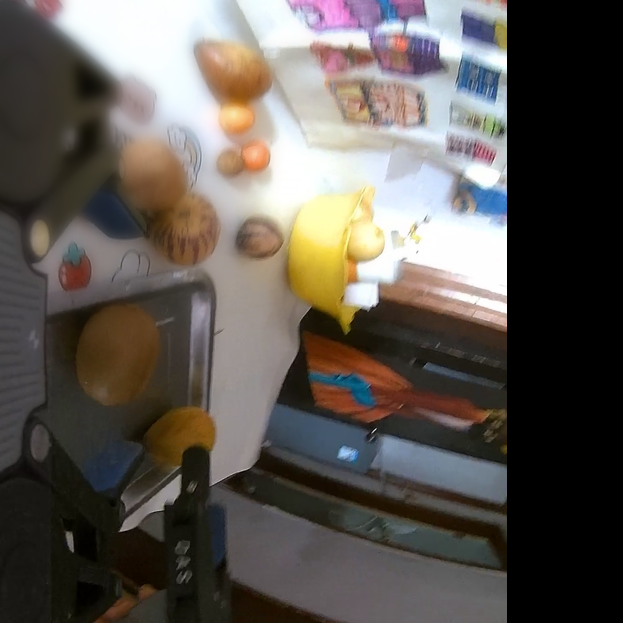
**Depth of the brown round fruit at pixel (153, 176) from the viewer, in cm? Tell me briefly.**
I'd estimate 18.3 cm.

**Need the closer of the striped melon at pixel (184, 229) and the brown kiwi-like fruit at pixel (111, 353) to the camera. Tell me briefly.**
The brown kiwi-like fruit is nearer the lens.

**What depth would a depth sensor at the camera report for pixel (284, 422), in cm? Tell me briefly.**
Estimated at 195.2 cm.

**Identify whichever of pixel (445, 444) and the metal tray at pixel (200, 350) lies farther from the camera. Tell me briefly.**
Pixel (445, 444), it's more distant.

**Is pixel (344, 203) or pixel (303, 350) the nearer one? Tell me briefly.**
Looks like pixel (344, 203).

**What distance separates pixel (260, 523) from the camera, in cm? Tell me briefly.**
135.7 cm from the camera.

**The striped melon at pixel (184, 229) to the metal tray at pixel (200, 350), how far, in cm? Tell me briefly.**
14.1 cm

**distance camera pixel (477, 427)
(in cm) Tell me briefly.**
Around 96.8 cm.

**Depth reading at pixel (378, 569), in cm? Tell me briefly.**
It's about 107.5 cm away.

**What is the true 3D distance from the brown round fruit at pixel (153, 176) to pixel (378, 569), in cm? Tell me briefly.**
Looks like 154.8 cm.

